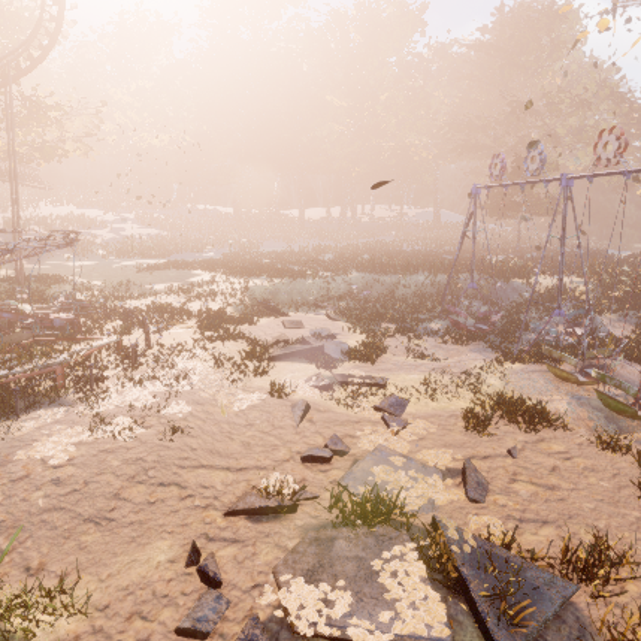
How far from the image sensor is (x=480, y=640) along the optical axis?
6.30m

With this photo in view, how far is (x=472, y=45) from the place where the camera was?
172 ft

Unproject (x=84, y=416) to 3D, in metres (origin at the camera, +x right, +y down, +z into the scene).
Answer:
(-5.49, 2.17, 10.98)

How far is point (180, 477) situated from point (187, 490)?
0.36m

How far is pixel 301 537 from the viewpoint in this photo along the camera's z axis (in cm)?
788

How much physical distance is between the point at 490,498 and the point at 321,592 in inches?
153

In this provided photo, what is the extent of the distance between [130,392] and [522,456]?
926 centimetres

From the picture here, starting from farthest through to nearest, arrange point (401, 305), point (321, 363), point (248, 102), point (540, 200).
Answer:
point (248, 102), point (540, 200), point (401, 305), point (321, 363)

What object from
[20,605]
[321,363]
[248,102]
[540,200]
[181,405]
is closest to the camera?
[20,605]

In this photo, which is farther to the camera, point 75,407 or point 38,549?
point 75,407

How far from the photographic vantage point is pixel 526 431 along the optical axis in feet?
38.5

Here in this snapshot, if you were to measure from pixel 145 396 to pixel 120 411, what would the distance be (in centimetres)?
98

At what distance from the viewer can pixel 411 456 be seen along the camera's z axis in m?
10.5

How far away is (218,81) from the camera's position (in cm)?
6663

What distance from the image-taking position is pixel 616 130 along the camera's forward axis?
172ft

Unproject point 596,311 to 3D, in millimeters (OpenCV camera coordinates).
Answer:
(12557, -572, 23176)

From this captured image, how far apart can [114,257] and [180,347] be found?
28242mm

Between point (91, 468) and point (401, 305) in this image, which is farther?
point (401, 305)

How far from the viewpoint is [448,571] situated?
717 centimetres

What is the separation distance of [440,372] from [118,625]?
1135 cm

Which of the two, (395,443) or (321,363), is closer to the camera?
(395,443)

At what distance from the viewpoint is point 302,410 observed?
12.3 meters

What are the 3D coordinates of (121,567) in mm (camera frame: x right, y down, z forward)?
(-2860, 3469, 7060)
